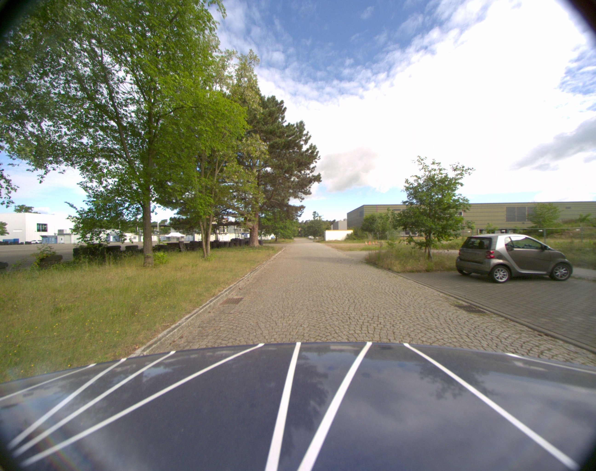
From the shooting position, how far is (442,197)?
34.2ft

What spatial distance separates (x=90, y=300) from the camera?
4.75 m

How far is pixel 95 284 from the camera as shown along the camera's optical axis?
604cm

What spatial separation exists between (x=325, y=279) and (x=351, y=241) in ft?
120

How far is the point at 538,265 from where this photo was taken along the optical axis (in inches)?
259

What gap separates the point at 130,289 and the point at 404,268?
33.9 feet

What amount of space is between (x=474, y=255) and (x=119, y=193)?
44.8ft

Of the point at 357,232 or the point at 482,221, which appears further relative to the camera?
the point at 482,221

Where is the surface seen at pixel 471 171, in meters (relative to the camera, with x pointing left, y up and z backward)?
(-7.95, 3.05, -9.67)

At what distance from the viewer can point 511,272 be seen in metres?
6.59

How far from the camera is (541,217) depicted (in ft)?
146

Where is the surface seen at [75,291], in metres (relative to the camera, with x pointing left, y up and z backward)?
(5.62, -1.36, -5.26)

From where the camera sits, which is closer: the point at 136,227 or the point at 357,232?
the point at 136,227

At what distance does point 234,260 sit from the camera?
11.2 metres

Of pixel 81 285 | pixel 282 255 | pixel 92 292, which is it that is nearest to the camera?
pixel 92 292

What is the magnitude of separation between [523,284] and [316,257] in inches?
440

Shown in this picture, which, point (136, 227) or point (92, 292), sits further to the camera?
point (136, 227)

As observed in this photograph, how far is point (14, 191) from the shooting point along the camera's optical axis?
19.6ft

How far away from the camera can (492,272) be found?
658 cm

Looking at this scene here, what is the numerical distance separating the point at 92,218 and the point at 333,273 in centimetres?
1142

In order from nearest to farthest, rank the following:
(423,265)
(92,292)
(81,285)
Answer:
(92,292)
(81,285)
(423,265)

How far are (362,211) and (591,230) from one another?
45816 millimetres

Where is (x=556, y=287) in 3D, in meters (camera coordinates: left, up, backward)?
(-7.92, -1.52, -6.43)
